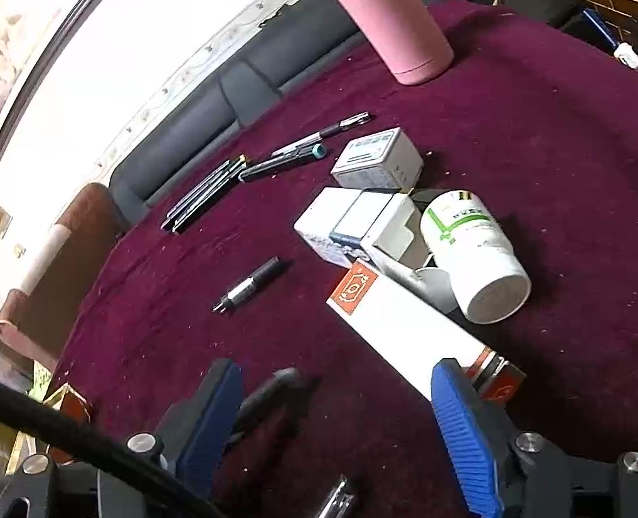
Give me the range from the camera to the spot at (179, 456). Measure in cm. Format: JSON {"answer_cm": 6.9}
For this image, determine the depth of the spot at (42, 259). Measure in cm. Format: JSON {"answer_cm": 138.0}
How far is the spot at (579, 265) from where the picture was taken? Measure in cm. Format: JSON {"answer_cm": 13.8}
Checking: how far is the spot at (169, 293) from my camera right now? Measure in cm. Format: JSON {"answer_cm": 41.7}
